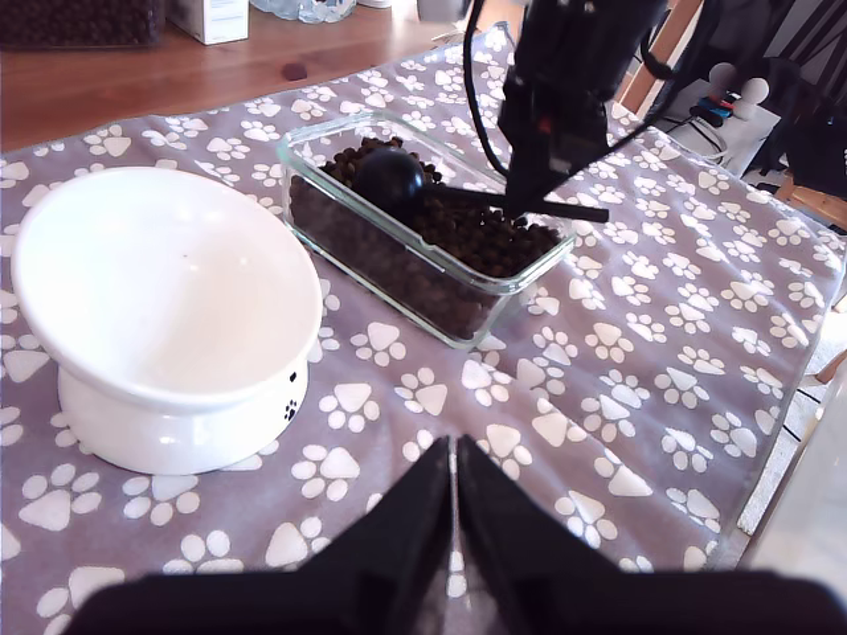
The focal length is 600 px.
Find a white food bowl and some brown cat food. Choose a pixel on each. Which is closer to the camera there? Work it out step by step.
White food bowl: pixel (152, 298), depth ~ 29.4 cm
Brown cat food: pixel (483, 237), depth ~ 40.6 cm
Comparison: 29.4 < 40.6
Closer: white food bowl
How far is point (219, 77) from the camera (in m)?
0.562
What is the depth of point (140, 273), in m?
0.294
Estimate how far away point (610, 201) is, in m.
0.562
